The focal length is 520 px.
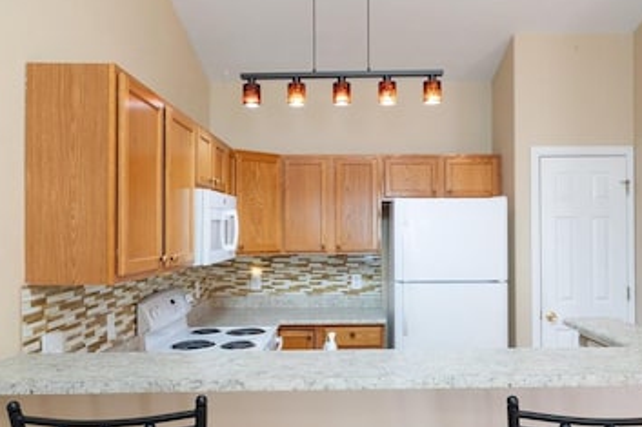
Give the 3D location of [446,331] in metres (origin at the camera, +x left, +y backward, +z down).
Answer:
(-0.87, -3.56, 0.82)

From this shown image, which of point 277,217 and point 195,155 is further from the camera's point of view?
point 277,217

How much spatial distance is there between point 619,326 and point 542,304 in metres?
1.71

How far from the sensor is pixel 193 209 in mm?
2756

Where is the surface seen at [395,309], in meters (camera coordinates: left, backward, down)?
(-0.53, -3.62, 0.67)

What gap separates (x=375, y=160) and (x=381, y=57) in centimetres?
80

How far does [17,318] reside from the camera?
6.00 ft

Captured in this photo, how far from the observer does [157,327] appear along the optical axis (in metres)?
3.08

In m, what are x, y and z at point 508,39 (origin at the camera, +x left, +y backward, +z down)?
(-1.40, -3.86, -1.29)

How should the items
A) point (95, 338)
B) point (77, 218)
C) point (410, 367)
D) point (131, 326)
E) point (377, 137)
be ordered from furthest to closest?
point (377, 137), point (131, 326), point (95, 338), point (77, 218), point (410, 367)

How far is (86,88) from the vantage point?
6.07ft

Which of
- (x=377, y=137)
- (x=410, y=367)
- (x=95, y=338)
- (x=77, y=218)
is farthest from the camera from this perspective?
(x=377, y=137)

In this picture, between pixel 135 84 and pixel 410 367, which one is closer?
pixel 410 367

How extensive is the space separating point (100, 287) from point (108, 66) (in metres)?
1.14

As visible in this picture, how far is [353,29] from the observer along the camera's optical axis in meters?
3.80

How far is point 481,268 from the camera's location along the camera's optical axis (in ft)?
11.8

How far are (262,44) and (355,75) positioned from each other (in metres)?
1.45

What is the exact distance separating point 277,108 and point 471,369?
136 inches

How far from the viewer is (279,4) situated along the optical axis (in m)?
3.59

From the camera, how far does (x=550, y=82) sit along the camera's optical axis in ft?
12.3

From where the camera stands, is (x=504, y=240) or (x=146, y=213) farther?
(x=504, y=240)

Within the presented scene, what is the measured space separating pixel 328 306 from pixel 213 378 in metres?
3.12

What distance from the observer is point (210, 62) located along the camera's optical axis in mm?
4285
